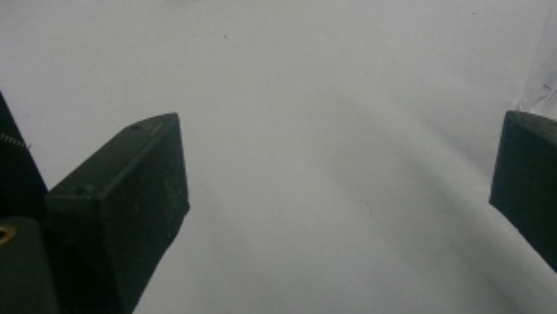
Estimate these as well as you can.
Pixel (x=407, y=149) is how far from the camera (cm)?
14.2
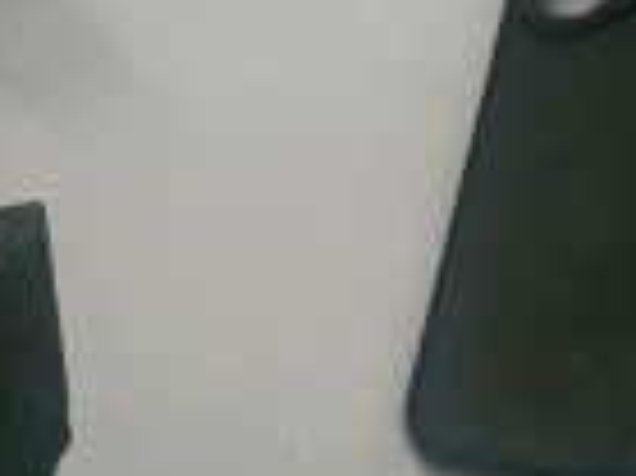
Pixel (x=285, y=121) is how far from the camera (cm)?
25.7
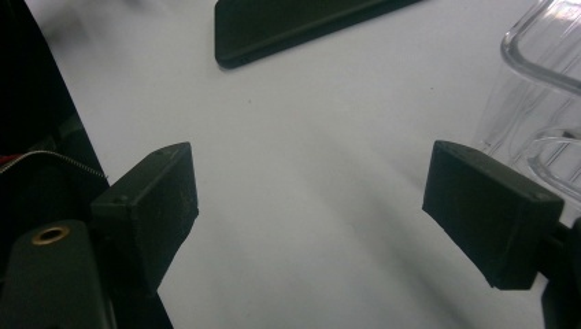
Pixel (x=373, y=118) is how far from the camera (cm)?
16.6
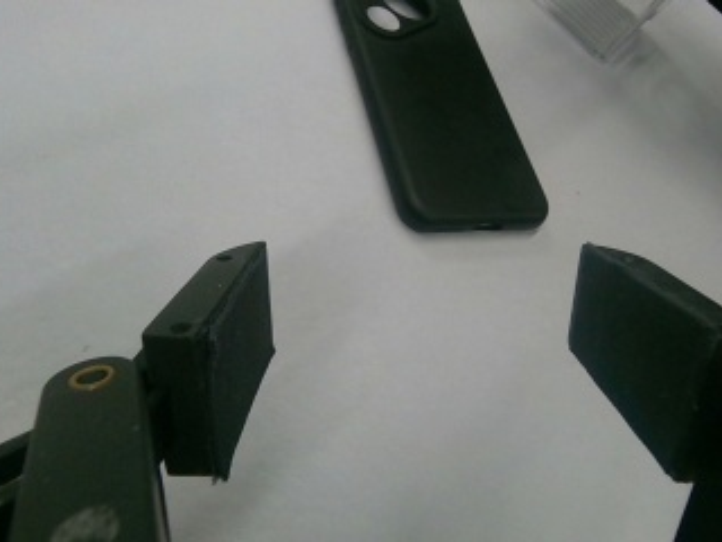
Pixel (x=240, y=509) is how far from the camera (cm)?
13.6
